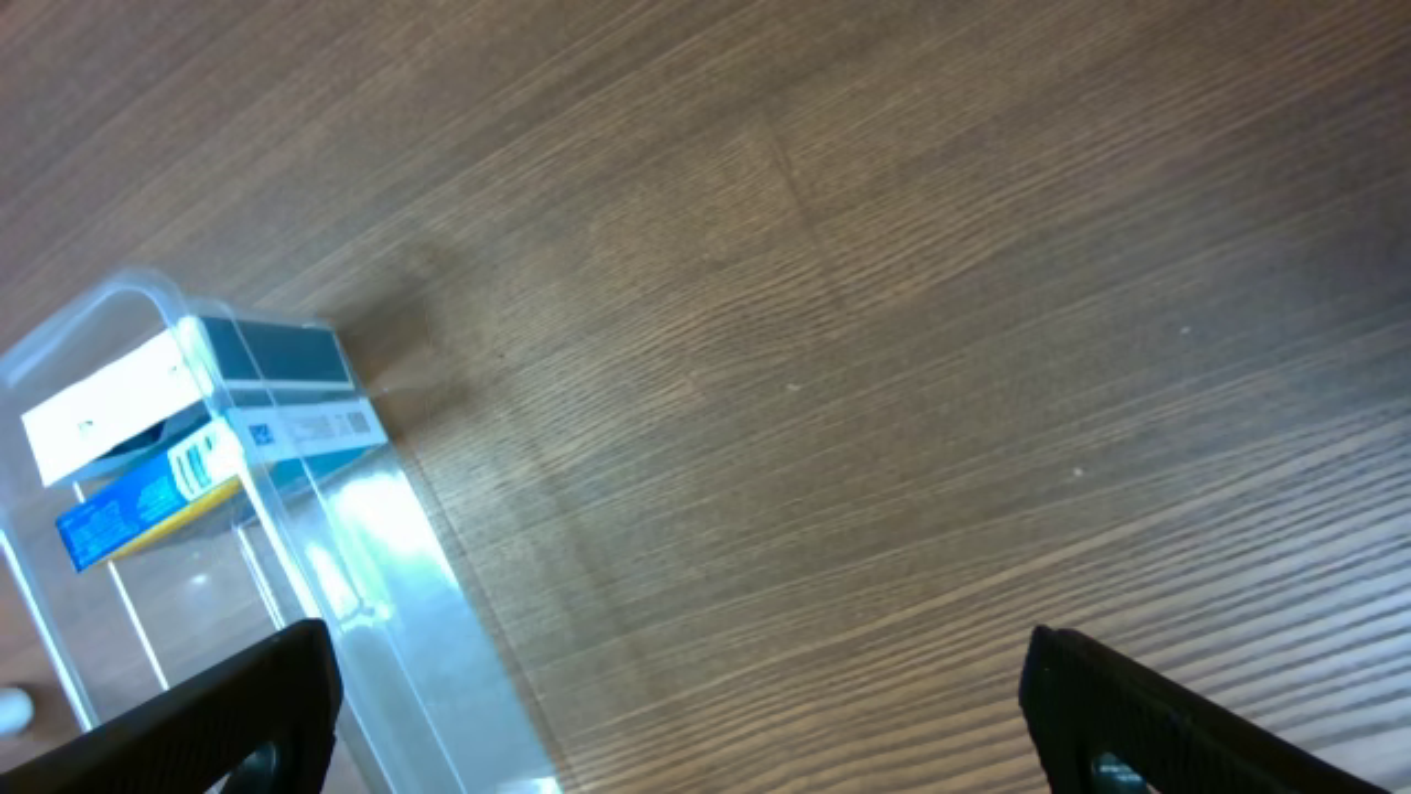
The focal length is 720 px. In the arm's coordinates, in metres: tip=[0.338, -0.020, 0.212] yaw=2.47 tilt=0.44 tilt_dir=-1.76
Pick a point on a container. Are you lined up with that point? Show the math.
Container: pixel (453, 728)
Going straight down, the gripper lands at: (810, 454)
Error right in the picture ~ -0.178 m
Error up in the picture ~ -0.147 m
Picture right, in the arm's axes = (cos(yaw), sin(yaw)) = (cos(2.47), sin(2.47)) = (-0.783, 0.622)
Picture up, in the arm's axes = (-sin(yaw), cos(yaw)) = (-0.622, -0.783)
Move = error right * picture right + error up * picture up = -0.178 * (-0.783, 0.622) + (-0.147) * (-0.622, -0.783) = (0.231, 0.004) m
Target = tip + move = (0.338, -0.020) + (0.231, 0.004) = (0.569, -0.016) m
Length of the move = sqrt(0.231**2 + 0.004**2) = 0.231 m
Lined up (within 0.02 m)? 0.231 >= 0.02, so no
